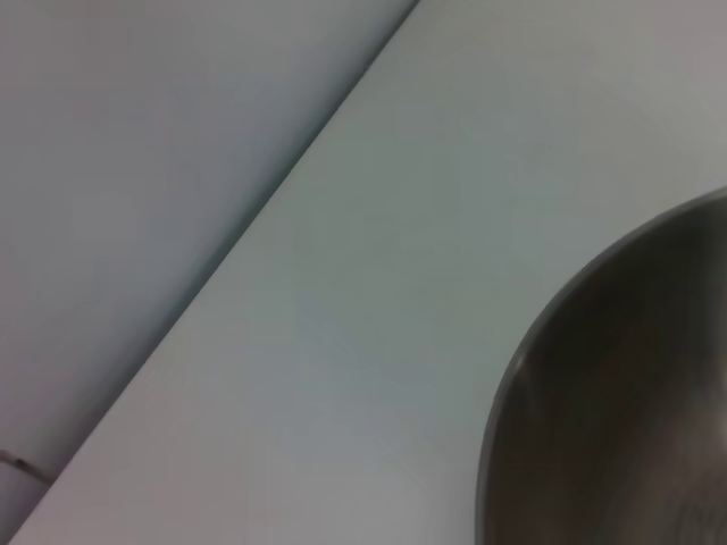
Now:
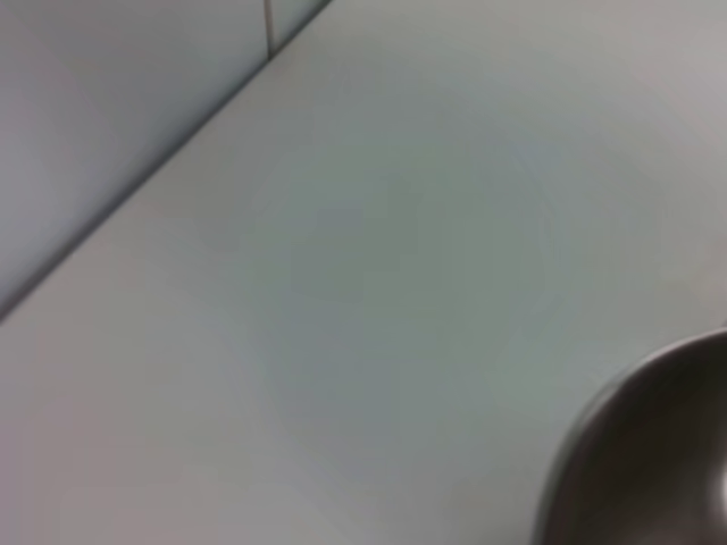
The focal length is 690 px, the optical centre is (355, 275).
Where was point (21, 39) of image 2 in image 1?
out of view
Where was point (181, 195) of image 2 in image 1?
[380, 115]
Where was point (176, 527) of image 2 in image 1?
[426, 378]
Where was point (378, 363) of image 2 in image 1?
[593, 218]
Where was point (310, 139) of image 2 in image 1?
[491, 37]
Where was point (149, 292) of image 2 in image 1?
[367, 198]
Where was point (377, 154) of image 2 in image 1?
[560, 34]
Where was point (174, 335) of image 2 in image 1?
[395, 228]
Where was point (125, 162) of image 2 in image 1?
[329, 99]
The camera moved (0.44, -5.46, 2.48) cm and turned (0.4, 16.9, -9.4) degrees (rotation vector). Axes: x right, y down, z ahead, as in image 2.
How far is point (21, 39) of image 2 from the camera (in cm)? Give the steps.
Match in image 1: out of view, so can't triangulate
Depth by eye ≈ 27.8 cm
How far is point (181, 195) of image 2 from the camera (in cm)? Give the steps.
Match in image 1: (380, 115)
Lens distortion: small
Without the rotation = (380, 115) rotated by (-0.4, -16.9, 9.4) degrees = (200, 105)
Disparity in y = 105 − 195 = -90 px
Pixels from centre = 105 − 275 = -170 px
Depth = (focal length × move down − pixels from centre × move ahead) ÷ disparity = (690 × (-5.46) − (-170) × 2.48) ÷ (-90) = (-3767.4 − (-421.6)) ÷ (-90) = -3345.8 ÷ (-90) = 37.2 cm
